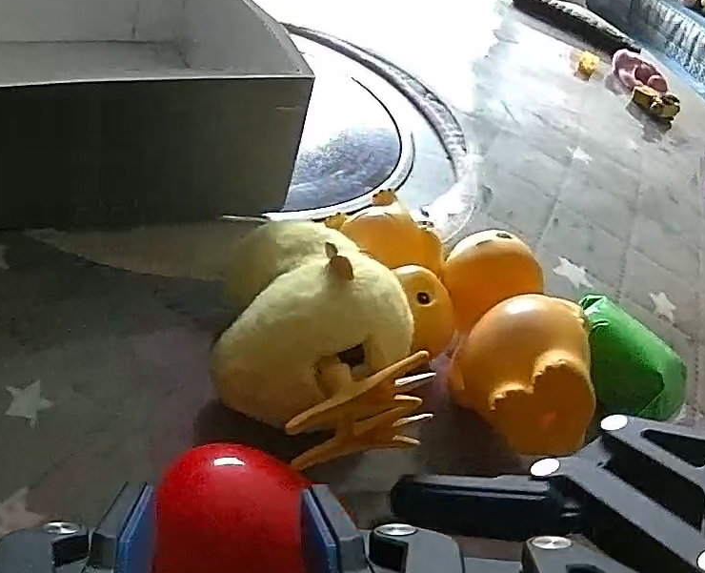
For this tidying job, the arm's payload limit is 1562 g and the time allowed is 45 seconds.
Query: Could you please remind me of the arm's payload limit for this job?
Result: It is 1562 g.
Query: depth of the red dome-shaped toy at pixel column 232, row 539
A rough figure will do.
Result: Looks like 168 millimetres.
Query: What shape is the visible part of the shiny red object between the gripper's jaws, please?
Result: It looks rounded, like a smooth dome.
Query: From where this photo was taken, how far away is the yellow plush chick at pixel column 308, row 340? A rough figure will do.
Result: I'd estimate 204 millimetres.
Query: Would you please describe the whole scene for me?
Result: A gripper is at the bottom of the view, above a grey floor covering decorated with pale stars. In front of it are a fluffy yellow toy, several smooth orange toys and a shiny green item, with an open box at the upper left. Bright light falls across the floor, and a few small objects lie in the background.
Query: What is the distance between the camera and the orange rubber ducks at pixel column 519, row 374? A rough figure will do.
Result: It's roughly 224 millimetres from the lens.
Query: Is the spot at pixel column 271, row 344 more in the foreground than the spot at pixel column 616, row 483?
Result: No.
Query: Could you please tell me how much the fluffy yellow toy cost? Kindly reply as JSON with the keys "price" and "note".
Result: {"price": null, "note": "I'm sorry, but the price can't be told from this photo."}
